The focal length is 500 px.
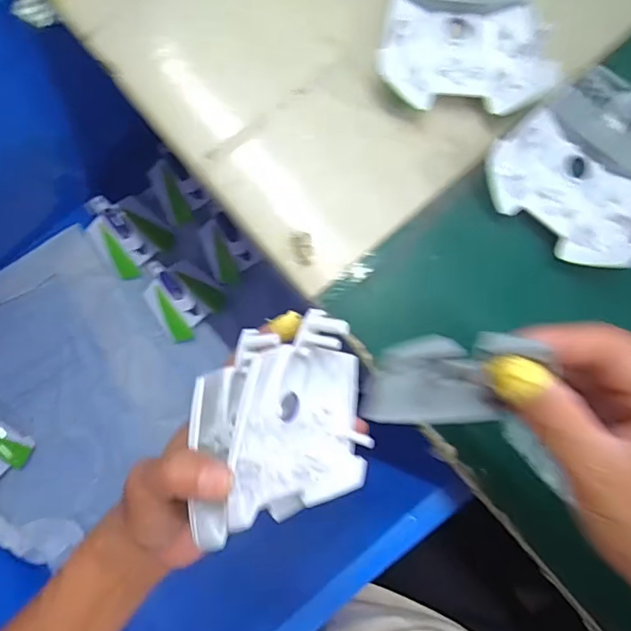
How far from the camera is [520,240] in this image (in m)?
0.314

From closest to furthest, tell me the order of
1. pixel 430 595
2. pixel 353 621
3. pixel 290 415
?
pixel 290 415 → pixel 353 621 → pixel 430 595

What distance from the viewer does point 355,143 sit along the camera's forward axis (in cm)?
31.2

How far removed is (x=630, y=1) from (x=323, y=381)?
0.310m

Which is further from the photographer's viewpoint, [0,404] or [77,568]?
[0,404]

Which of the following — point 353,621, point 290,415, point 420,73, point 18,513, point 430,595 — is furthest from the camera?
point 18,513

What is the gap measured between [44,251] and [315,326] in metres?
0.544

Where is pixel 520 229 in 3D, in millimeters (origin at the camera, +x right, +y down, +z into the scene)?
(126, -53, 314)

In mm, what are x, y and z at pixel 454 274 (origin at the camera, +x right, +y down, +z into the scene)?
(87, -26, 320)

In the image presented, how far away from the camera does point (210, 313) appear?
2.172 feet

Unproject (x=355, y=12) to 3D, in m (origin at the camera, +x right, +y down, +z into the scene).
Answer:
(0.025, -0.191, 0.316)

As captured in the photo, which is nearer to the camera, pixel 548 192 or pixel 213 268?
pixel 548 192

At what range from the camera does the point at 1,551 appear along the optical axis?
24.07 inches

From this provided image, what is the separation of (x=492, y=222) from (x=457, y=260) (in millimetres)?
31

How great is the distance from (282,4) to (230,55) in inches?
1.91

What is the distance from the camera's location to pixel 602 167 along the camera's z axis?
0.319m

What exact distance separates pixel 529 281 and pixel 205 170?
0.695 feet

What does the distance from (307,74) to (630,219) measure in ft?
0.713

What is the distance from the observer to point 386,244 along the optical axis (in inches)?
12.55

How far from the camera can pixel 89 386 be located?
2.196 ft

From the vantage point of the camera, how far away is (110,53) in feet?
0.988

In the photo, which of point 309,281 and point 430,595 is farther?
point 430,595

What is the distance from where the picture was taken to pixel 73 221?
66.0cm
